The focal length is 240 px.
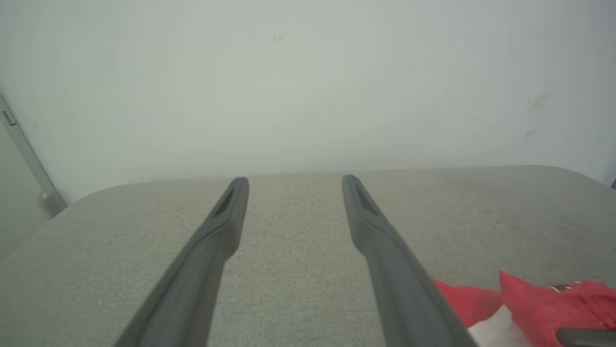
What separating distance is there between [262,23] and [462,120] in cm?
58.1

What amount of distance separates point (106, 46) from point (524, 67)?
1018 mm

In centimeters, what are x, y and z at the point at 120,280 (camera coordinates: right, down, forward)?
(-21.3, 13.2, 26.4)

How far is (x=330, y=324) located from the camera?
0.731 ft

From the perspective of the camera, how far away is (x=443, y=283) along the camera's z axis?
0.254 metres

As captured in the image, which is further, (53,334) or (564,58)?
(564,58)

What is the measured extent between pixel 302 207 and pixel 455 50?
1.772 feet

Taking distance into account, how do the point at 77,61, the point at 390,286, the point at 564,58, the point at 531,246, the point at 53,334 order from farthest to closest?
the point at 564,58, the point at 77,61, the point at 531,246, the point at 53,334, the point at 390,286

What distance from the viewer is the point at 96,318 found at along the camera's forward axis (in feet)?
0.739

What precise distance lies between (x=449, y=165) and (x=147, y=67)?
85.1cm

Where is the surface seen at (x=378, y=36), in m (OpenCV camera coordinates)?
(0.165, -0.295, 0.536)

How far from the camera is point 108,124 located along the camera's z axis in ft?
1.910

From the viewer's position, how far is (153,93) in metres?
0.556

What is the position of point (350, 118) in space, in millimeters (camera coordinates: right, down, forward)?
(116, -125, 621)

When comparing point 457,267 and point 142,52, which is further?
point 142,52

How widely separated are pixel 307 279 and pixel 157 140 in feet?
1.824

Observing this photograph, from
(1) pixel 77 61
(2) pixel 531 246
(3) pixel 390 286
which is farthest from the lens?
(1) pixel 77 61

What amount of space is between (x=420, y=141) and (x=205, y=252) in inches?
27.92

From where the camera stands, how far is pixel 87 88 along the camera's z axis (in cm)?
53.8

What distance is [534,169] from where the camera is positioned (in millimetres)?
509

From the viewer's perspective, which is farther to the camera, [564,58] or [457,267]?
[564,58]

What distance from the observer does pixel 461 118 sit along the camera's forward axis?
64.8 centimetres

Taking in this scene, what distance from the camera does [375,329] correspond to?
0.714 feet
